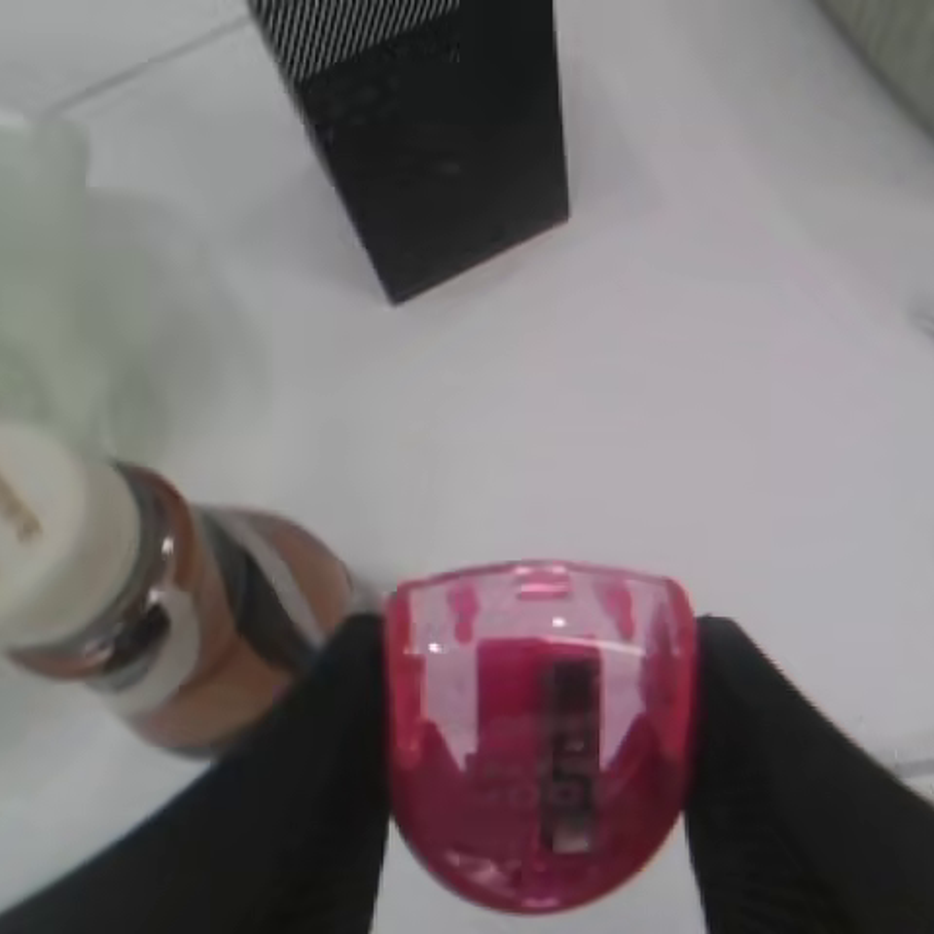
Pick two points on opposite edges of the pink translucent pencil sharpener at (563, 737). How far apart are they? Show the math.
Real size ≈ 3.3 cm
Opposite edges: (392, 737), (687, 737)
Apparent size = 687 − 392 = 295 px
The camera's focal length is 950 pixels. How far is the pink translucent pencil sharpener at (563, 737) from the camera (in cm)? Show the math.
Distance from the camera = focal length × real size / apparent size = 950 × 3.3 / 295 = 10.6 cm
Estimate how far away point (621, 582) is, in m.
0.110
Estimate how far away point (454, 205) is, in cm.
30.4
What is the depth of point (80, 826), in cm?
28.2
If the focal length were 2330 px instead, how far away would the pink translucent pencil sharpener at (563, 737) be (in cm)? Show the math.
Distance from the camera = focal length × real size / apparent size = 2330 × 3.3 / 295 = 26.1 cm
